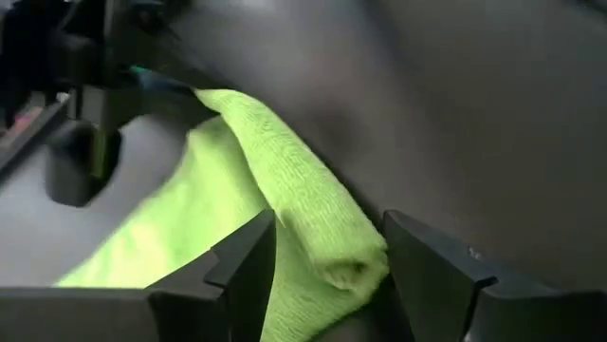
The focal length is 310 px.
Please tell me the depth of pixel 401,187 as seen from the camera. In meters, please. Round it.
0.13
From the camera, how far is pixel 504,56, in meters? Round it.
0.13
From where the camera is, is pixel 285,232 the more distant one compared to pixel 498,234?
Yes.
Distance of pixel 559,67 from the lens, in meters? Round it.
0.12
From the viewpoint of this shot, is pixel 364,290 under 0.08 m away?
No.
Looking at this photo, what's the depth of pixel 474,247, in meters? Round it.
0.11
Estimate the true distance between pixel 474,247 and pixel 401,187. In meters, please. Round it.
0.04
